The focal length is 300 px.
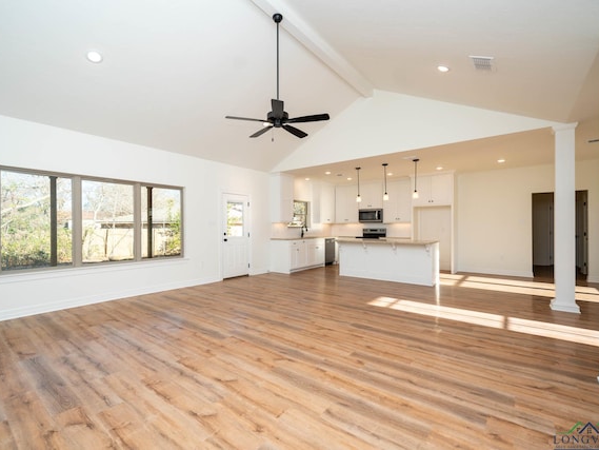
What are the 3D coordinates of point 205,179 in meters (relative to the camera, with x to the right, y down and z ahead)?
(-2.09, -1.00, 6.47)

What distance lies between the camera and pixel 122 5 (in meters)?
2.95

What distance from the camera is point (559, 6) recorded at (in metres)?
2.19

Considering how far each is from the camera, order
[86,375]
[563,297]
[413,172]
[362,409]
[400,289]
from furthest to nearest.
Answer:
[413,172], [400,289], [563,297], [86,375], [362,409]

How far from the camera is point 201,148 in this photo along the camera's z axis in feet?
19.6

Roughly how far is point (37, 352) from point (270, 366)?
7.88ft

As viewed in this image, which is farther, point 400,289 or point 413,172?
point 413,172

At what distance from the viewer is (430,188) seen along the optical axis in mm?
7954

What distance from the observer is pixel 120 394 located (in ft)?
7.10

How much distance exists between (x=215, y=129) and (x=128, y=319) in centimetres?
352

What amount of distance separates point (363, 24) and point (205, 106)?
2798mm

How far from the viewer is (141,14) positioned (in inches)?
122

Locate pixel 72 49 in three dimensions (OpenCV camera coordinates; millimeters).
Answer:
(-2581, -1992, 3245)

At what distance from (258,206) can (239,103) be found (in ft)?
10.6

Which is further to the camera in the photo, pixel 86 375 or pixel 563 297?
pixel 563 297

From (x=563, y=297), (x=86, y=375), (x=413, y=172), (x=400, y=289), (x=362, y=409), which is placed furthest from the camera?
(x=413, y=172)

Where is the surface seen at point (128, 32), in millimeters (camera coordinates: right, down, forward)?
(-1921, -2165, 3243)

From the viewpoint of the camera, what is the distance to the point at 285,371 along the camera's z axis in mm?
2540

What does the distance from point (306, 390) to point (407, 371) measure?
36.3 inches

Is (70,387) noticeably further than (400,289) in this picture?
No

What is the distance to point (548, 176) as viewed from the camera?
7064 millimetres

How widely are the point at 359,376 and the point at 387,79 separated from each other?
14.1 feet

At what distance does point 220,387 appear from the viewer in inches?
90.0
